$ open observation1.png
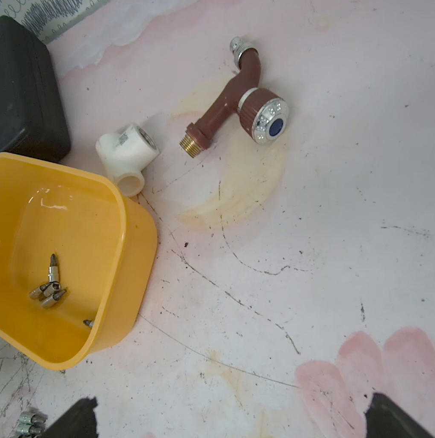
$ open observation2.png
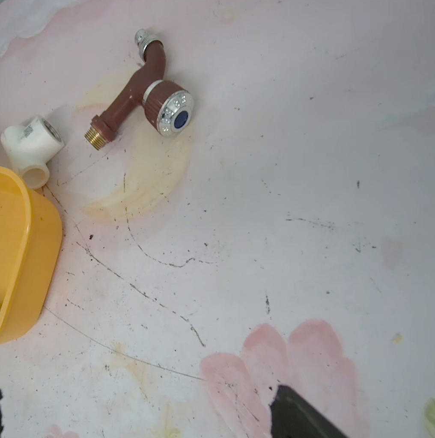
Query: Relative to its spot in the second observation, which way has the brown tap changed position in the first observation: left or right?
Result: right
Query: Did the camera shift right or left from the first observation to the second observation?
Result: right
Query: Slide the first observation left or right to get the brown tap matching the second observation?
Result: left
